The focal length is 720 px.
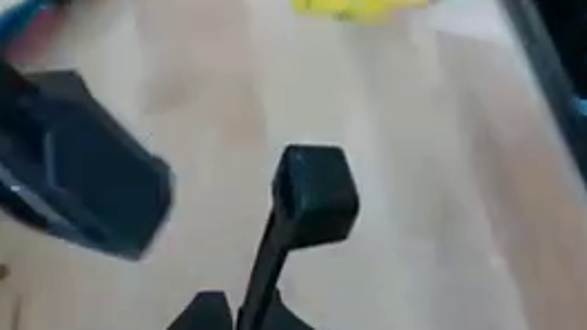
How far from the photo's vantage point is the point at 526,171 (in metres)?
0.306

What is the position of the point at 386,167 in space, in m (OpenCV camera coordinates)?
(0.032, 0.001, 0.274)

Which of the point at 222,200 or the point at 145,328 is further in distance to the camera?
the point at 222,200

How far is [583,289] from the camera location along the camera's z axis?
27.7 centimetres

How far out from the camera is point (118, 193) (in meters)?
0.128

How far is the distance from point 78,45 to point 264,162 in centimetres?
7.8

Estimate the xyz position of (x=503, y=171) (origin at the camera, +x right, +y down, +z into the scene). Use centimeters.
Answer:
(8.0, 0.3, 30.0)

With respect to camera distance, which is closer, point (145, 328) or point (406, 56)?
point (145, 328)

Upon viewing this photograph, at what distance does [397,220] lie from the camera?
0.261 meters

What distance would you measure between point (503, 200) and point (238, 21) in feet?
0.405

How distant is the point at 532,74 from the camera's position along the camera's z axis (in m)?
0.353

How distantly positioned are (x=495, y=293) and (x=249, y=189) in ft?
0.298

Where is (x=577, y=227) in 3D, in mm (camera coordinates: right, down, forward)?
(106, 24, 297)

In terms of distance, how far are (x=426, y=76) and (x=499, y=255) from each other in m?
0.087

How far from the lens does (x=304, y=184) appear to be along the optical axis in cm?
8.7

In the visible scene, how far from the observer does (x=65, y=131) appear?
0.120 metres

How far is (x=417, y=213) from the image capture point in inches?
10.47

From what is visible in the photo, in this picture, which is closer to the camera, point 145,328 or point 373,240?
point 145,328

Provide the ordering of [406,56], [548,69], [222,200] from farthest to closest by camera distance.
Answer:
[548,69] → [406,56] → [222,200]

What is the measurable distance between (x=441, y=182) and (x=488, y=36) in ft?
0.352

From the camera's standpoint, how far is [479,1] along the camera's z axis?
0.374 m

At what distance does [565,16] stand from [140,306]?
1.237 ft

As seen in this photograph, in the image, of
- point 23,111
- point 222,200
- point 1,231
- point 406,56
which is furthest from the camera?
point 406,56
